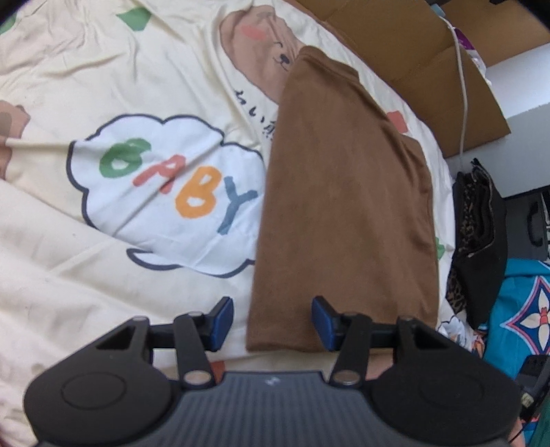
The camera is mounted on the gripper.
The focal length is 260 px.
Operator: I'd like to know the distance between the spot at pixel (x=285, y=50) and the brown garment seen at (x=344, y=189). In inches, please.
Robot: 7.6 inches
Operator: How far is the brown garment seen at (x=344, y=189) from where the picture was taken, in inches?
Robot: 8.5 inches
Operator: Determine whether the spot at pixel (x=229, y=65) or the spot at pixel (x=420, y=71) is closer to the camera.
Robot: the spot at pixel (x=229, y=65)
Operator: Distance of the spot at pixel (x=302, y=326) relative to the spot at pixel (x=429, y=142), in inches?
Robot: 17.1 inches
